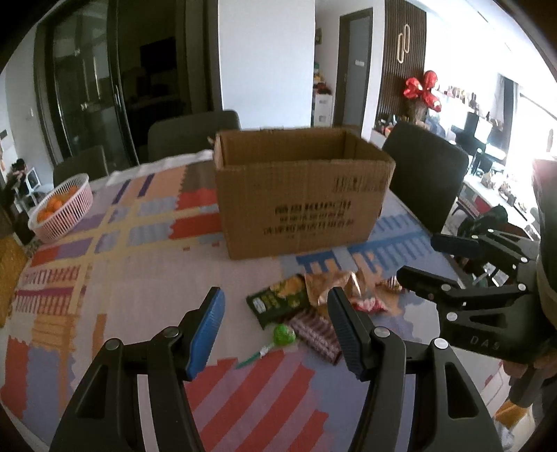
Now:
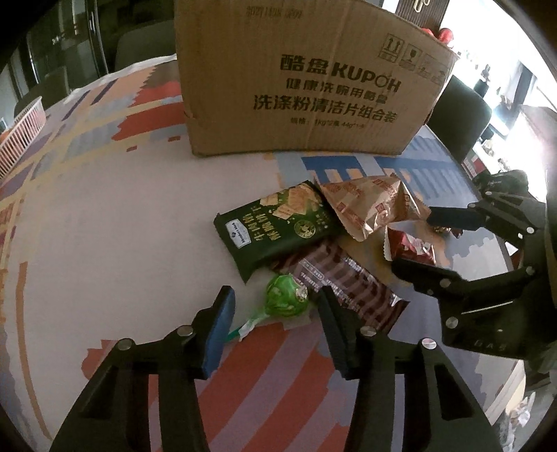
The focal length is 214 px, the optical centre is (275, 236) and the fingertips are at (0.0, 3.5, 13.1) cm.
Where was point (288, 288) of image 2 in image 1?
[284, 330]
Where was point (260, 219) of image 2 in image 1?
[270, 298]
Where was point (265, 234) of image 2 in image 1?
[273, 305]
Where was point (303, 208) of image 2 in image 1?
[293, 291]
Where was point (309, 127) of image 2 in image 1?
[297, 239]
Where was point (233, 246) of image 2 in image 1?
[257, 312]
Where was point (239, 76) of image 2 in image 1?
[254, 220]
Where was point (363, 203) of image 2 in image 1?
[324, 287]
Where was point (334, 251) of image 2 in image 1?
[310, 312]
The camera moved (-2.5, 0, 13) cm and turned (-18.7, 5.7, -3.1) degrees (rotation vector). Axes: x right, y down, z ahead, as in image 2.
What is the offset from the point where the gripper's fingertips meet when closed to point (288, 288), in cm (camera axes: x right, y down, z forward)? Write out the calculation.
Same point in image 1: (284, 330)
Lens distortion: too large to triangulate
Estimated depth ≈ 11.2 cm
Right of the camera = (x − centre x) × depth / focal length = (288 − 275) × 11.2 / 214 = 0.7 cm
Down from the camera = (y − centre y) × depth / focal length = (288 − 236) × 11.2 / 214 = 2.7 cm
From the fingertips = (right, down, depth) − fingertips = (0.7, 2.7, 11.2) − (0.0, 3.5, 13.1) = (0.7, -0.8, -1.9) cm
Between the fingers? maybe
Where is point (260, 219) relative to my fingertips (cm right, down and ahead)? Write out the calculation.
Same point in image 1: (270, 298)
Lens distortion: too large to triangulate
Estimated depth ≈ 13.9 cm
Right of the camera = (x − centre x) × depth / focal length = (260 − 275) × 13.9 / 214 = -1.0 cm
Down from the camera = (y − centre y) × depth / focal length = (219 − 236) × 13.9 / 214 = -1.1 cm
From the fingertips = (right, down, depth) − fingertips = (-1.0, -1.1, 13.9) − (0.0, 3.5, 13.1) = (-1.0, -4.6, 0.8) cm
Between the fingers? no
